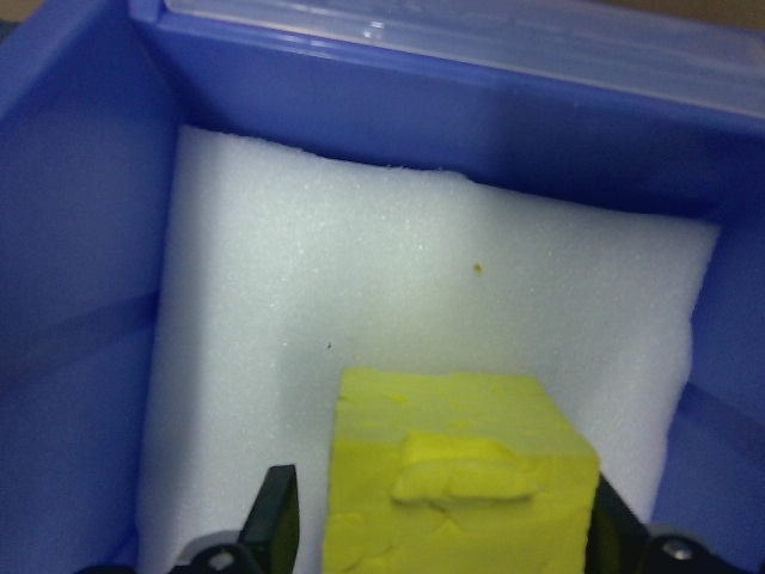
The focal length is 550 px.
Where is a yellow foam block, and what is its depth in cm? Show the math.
Pixel: (460, 477)
Endpoints: (328, 470), (598, 482)
Apparent span = √((598 - 328)² + (482 - 470)²) = 270 px
Actual span ≈ 6.1 cm
Distance from the camera = focal length · actual span / apparent span = 550 · 6.1 / 270 = 12.4 cm
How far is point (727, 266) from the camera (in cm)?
17.3
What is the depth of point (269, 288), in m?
0.181
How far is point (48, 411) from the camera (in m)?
0.135
